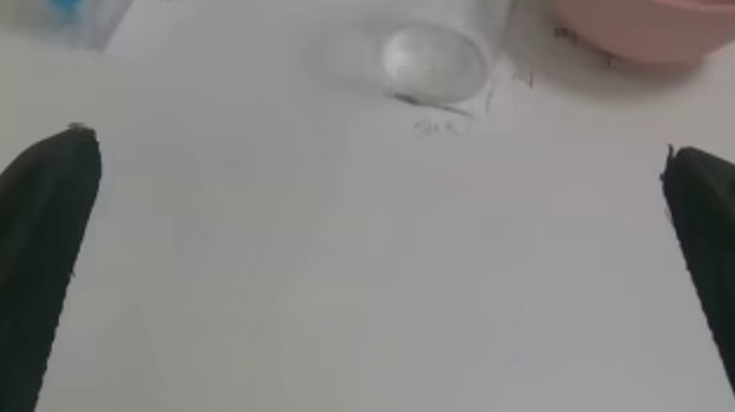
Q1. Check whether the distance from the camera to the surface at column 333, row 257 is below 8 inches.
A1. No.

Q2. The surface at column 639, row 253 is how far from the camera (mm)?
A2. Depth: 405 millimeters.

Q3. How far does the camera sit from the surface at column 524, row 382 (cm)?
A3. Depth: 35.0 centimeters.

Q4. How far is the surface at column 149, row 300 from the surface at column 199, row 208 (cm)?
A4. About 5.7 centimeters apart.

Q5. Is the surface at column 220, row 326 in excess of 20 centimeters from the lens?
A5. Yes.

